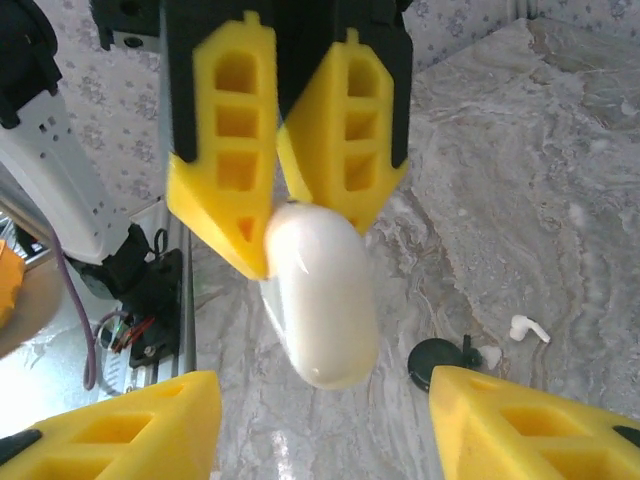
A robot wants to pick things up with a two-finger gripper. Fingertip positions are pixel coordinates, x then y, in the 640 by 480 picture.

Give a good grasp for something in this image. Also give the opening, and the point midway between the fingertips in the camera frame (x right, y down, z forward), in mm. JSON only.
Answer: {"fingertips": [[426, 335], [455, 383]], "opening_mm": 53, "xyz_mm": [107, 106, 351]}

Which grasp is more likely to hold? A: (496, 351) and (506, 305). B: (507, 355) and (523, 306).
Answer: B

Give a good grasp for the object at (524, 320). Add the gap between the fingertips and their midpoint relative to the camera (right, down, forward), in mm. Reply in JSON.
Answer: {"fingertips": [[516, 353], [524, 310]], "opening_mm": 43, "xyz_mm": [174, 80, 339]}

